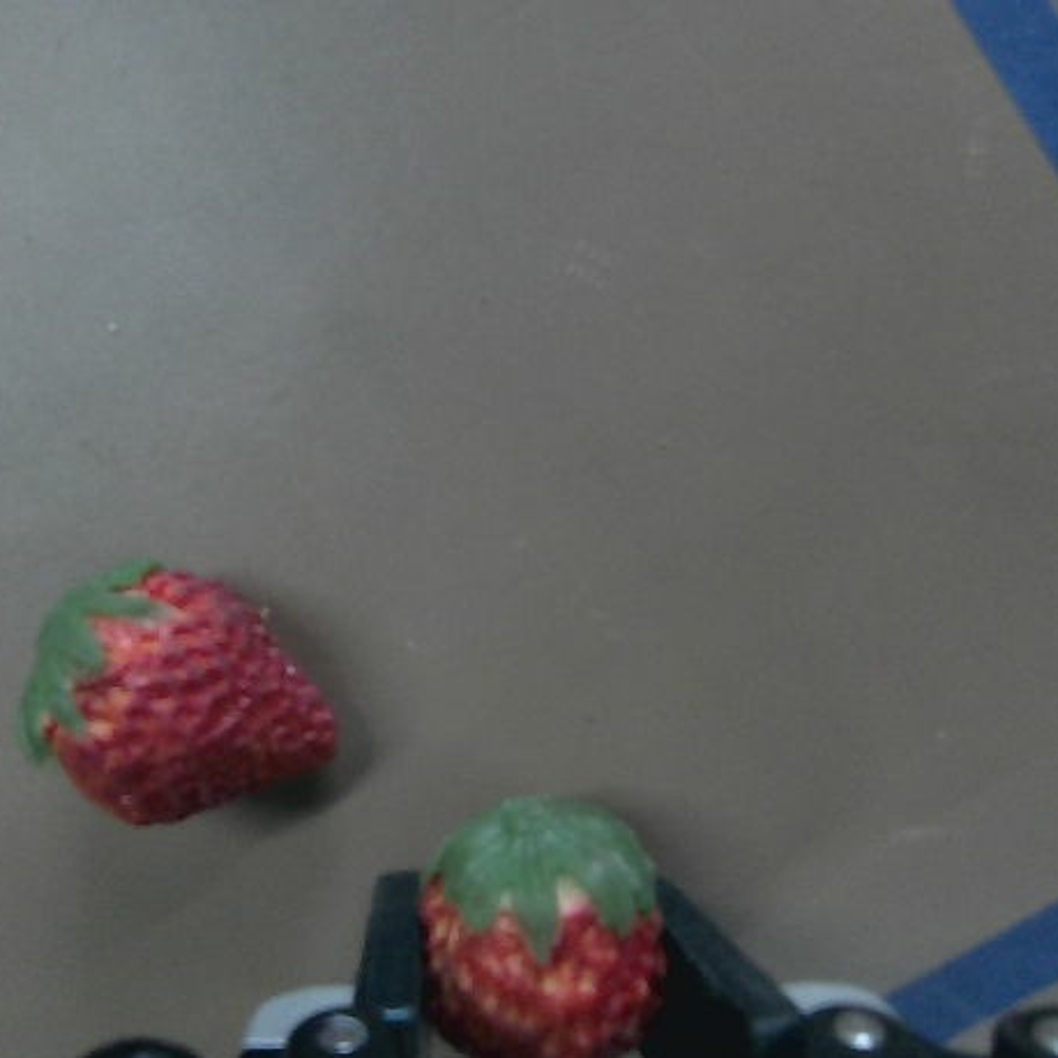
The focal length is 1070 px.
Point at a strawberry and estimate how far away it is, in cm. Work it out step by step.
Pixel: (164, 697)
Edges: (23, 741), (278, 646)
Apparent span = sqrt((278 - 23)^2 + (741 - 646)^2) = 272 px
Actual span: about 3.3 cm
Depth = focal length * actual span / apparent span = 1070 * 3.3 / 272 = 13.0 cm
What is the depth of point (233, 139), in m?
0.14
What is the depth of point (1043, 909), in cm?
14.3
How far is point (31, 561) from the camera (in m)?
0.15
